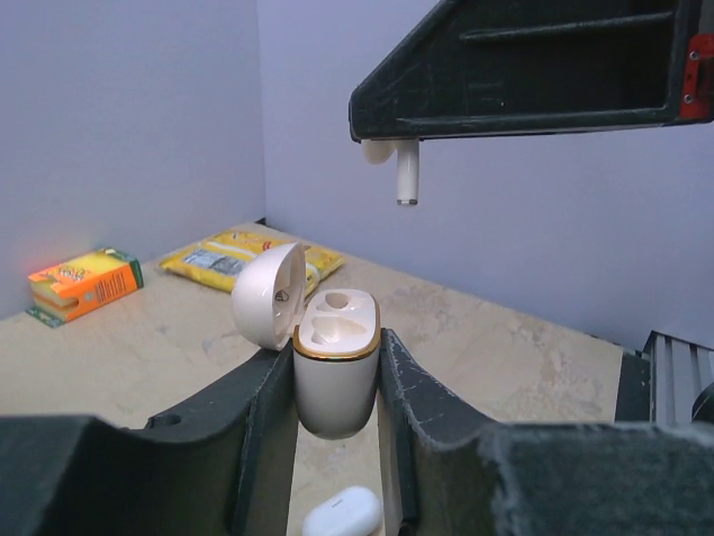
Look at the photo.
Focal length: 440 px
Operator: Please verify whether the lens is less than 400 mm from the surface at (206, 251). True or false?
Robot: false
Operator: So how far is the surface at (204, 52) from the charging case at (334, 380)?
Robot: roughly 747 mm
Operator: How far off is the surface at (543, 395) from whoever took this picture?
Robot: Depth: 502 mm.
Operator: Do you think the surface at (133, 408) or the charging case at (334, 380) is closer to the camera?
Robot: the charging case at (334, 380)
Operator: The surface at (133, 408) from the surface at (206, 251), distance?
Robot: Somewhere around 326 mm.
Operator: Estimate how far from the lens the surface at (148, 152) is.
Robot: That's 676 mm.
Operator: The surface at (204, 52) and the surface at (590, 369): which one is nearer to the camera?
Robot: The surface at (590, 369), I think.
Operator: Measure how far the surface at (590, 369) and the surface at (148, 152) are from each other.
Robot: That's roughly 701 mm.
